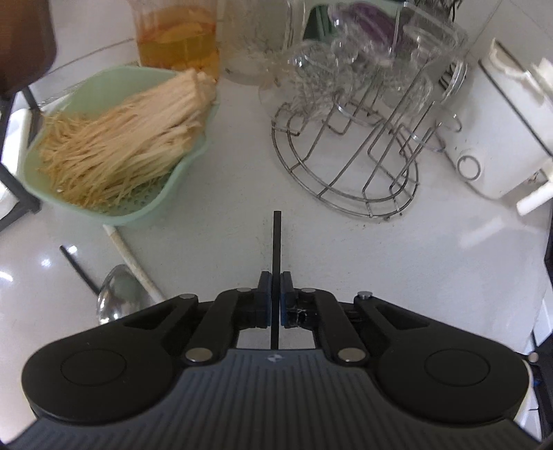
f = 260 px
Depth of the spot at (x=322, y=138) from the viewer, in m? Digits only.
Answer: 0.254
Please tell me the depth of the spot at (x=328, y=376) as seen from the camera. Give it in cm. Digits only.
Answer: 5.2
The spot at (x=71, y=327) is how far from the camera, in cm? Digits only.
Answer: 13.8
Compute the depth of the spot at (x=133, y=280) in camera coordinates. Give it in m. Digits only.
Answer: 0.163
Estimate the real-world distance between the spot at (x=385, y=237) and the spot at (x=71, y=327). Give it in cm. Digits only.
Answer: 27.7
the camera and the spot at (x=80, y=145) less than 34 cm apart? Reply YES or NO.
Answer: YES
